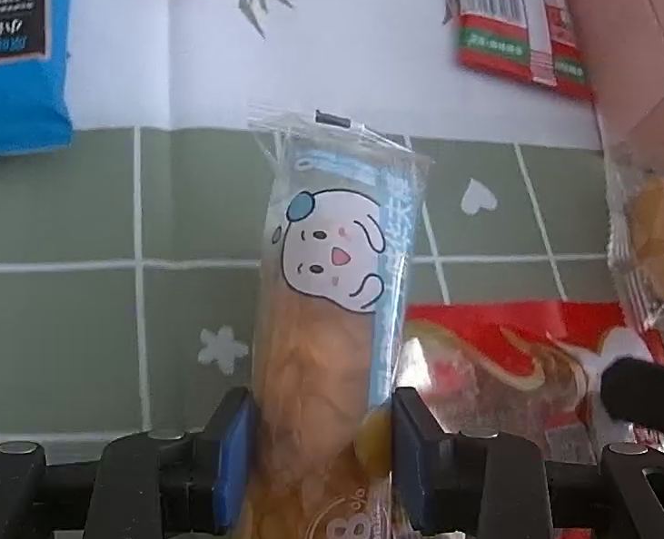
What distance is the spot at (381, 428) from the camera at? -> Measured from the camera, the spot at (381, 428) is 0.138 metres away.
how far away is the spot at (341, 457) from the spot at (376, 32) -> The Euclidean distance from the spot at (376, 32) to the spot at (341, 457) measures 0.186 metres.
how far away is the spot at (376, 32) from the camera in this shot -> From where the picture was taken, the spot at (376, 32) is about 0.262 metres away.
Distance to the spot at (646, 244) exceeds distance to the spot at (341, 457) by how much? -> The depth gap between the spot at (341, 457) and the farther spot at (646, 244) is 0.094 metres.
